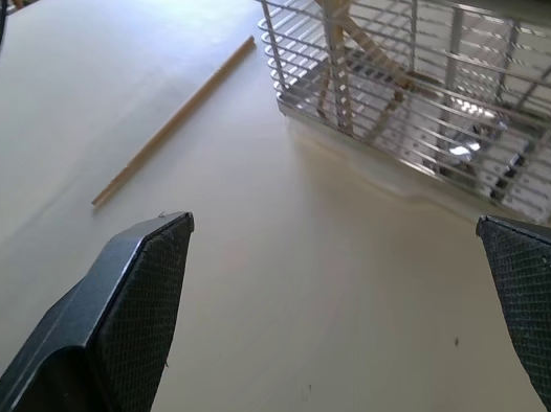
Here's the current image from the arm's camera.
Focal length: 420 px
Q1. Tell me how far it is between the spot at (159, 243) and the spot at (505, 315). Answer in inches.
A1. About 3.0 inches

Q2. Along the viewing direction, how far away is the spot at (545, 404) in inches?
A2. About 2.9 inches

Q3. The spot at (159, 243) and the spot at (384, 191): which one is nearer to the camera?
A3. The spot at (159, 243)

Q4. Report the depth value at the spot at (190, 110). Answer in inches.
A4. About 15.1 inches

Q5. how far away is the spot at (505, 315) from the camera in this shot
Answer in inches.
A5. About 3.6 inches

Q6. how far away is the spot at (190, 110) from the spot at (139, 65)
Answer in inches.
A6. About 4.7 inches

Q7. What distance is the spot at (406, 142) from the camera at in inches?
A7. About 11.5 inches

